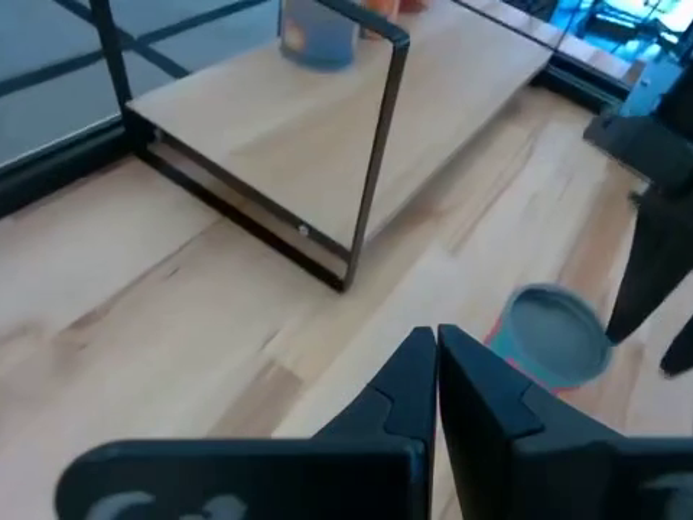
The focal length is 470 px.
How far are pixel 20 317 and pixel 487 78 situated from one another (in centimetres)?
42.5

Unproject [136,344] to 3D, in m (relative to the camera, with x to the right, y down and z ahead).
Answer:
(-0.120, 0.049, 0.281)

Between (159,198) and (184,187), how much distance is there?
0.066ft

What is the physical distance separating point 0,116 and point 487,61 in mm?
1722

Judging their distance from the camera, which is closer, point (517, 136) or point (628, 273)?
point (628, 273)

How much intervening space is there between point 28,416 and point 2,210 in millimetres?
146

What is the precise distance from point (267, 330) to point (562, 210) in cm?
28.8

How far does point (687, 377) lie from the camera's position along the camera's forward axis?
31.8 centimetres

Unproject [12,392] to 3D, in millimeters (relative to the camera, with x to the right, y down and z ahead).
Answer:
(-172, 68, 257)

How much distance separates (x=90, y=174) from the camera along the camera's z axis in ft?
1.174

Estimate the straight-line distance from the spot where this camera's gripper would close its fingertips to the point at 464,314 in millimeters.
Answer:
228

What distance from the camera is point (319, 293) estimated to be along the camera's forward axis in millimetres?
320

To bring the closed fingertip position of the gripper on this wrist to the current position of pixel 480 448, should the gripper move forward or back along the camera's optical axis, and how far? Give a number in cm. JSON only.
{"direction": "back", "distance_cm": 3.8}

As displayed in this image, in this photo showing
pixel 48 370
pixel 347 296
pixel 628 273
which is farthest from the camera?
pixel 347 296

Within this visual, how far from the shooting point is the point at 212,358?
11.08 inches

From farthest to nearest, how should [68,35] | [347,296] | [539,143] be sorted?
[68,35] → [539,143] → [347,296]

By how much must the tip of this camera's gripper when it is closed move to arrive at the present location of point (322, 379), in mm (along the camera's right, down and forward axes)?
(-34, 51, 175)

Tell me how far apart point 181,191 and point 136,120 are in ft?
0.195

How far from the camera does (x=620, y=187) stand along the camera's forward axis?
451 millimetres

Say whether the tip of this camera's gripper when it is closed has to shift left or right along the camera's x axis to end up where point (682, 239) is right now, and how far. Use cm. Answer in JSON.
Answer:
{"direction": "right", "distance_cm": 13.2}

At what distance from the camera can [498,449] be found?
0.061 metres

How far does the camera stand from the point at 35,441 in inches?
9.57

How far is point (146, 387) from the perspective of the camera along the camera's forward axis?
0.874 feet

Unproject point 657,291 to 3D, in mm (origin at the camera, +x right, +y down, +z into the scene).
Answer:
(153, 15, 215)

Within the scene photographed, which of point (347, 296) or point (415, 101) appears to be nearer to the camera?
point (347, 296)

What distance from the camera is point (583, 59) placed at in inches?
23.26

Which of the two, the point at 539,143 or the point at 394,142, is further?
the point at 539,143
